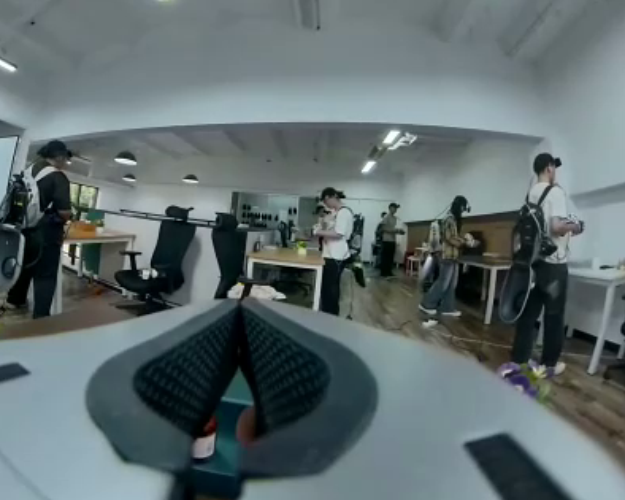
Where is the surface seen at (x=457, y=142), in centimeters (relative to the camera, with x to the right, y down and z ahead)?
(314.3, -202.0, 457.5)

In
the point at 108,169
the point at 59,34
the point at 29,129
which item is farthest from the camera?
the point at 108,169

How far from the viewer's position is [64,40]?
1.421 m

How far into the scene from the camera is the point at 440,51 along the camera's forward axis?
83.82 inches

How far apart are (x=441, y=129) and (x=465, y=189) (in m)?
2.730

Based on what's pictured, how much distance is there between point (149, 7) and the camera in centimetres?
146.0

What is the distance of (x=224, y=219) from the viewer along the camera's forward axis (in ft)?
6.480

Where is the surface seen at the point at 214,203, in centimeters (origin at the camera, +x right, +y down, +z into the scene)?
(-222.5, -100.8, 514.6)

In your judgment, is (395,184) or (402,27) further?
(395,184)

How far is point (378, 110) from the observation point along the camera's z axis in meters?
2.234

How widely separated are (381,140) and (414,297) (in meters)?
3.028

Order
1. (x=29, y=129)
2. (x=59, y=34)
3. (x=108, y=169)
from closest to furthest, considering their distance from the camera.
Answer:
(x=59, y=34) < (x=29, y=129) < (x=108, y=169)

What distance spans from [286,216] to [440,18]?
472.2 centimetres

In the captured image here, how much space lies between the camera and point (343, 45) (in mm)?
2131

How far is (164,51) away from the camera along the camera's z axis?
206.8 centimetres

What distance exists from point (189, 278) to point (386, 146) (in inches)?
171.87

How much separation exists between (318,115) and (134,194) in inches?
213.73

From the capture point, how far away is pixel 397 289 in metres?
5.052

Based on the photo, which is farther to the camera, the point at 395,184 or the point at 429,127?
the point at 395,184

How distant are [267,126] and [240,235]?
4.026 ft

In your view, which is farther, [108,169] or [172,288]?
[108,169]

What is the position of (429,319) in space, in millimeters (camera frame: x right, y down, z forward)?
(1538, 946, 3263)

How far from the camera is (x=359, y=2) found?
5.923ft
